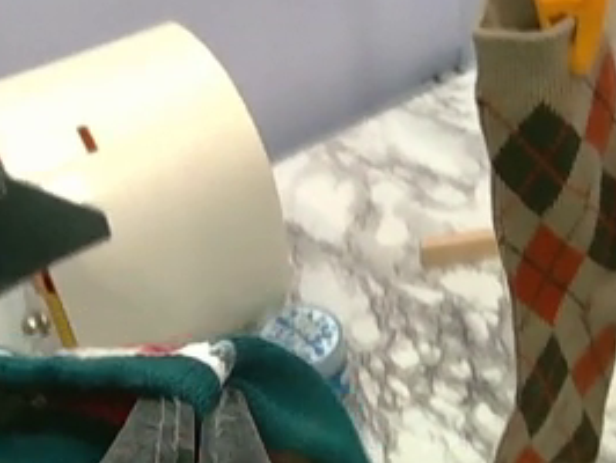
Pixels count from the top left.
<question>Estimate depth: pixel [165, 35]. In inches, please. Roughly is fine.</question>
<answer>Around 26 inches.</answer>
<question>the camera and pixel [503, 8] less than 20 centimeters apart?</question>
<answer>No.</answer>
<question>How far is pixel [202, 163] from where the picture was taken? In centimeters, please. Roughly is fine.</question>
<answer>60 centimeters.</answer>
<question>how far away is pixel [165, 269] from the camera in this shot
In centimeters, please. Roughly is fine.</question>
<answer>Somewhere near 61 centimeters.</answer>
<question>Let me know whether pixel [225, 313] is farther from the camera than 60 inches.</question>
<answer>No.</answer>
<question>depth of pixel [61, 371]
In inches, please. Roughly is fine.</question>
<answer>Somewhere near 6 inches.</answer>
